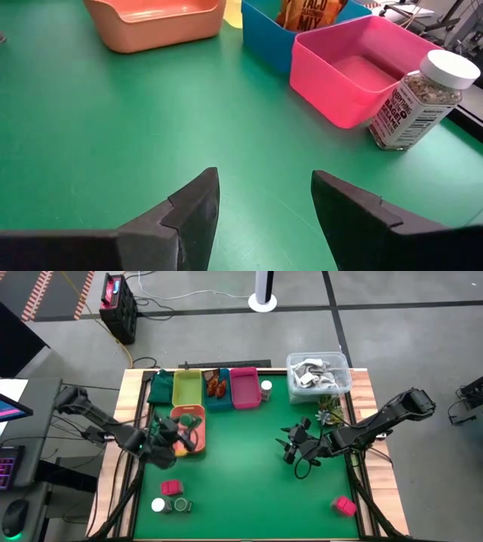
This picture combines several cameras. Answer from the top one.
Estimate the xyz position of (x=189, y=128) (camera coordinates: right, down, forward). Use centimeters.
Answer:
(-6.3, -0.9, 27.6)

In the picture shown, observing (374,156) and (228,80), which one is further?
(228,80)

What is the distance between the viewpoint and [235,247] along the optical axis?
0.651 ft

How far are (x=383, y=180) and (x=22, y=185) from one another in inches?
13.52

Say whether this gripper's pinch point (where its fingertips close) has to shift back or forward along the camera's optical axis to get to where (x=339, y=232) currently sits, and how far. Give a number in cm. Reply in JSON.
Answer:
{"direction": "back", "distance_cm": 2.7}

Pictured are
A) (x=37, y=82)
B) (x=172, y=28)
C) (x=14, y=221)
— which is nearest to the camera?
(x=14, y=221)

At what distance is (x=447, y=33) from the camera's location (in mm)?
2566

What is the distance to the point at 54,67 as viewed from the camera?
0.316 meters

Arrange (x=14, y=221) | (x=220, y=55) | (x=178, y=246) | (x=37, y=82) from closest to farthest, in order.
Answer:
(x=178, y=246)
(x=14, y=221)
(x=37, y=82)
(x=220, y=55)

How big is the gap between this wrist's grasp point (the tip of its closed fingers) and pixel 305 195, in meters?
0.142

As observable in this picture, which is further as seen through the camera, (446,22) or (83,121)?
(446,22)

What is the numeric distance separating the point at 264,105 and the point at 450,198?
22.5 centimetres

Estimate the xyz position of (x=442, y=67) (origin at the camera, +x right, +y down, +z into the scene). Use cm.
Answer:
(17.3, -6.1, 21.4)

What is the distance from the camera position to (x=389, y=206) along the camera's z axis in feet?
0.230

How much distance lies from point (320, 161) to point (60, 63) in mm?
353

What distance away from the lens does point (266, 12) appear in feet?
1.355

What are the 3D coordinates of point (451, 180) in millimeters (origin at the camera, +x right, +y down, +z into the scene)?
(228, 50, 272)

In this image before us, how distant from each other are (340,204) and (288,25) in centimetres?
36.1

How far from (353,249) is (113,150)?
0.781 ft

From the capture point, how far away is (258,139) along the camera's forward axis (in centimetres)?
27.8

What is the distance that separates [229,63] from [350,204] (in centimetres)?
32.6

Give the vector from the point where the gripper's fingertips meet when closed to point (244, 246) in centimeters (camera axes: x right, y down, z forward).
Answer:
(-1.1, 7.1, 9.1)

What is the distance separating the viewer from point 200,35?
0.385 meters

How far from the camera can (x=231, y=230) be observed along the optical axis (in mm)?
207

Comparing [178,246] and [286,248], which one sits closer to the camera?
[178,246]

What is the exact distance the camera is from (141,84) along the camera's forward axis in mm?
314

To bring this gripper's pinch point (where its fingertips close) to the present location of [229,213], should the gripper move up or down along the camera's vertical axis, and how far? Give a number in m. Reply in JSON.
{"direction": "down", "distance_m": 0.049}
